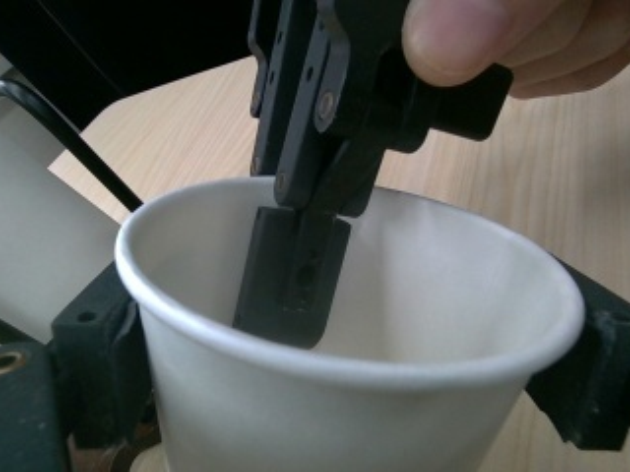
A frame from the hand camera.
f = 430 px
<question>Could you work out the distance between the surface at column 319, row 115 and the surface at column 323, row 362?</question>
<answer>approximately 5.1 cm</answer>
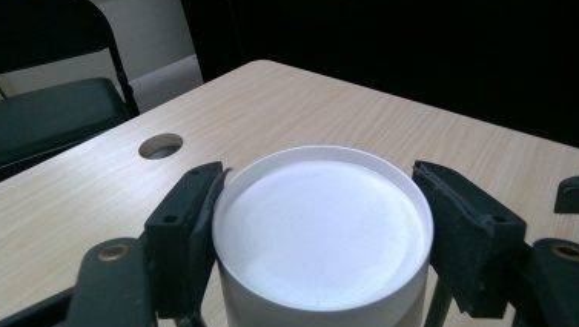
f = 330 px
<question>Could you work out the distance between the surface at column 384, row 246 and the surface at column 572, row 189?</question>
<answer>approximately 17.2 cm</answer>
